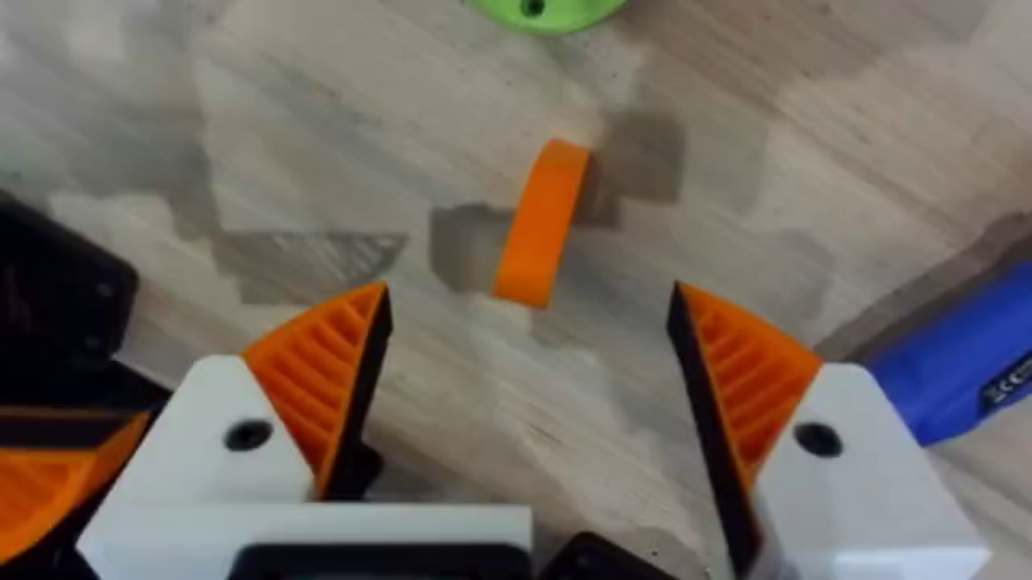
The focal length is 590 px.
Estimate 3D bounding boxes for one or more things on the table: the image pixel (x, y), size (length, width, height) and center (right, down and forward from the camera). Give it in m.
- orange curved block: [526, 273]; [0.043, 0.020, 0.091]; [0.013, -0.034, 0.237] m

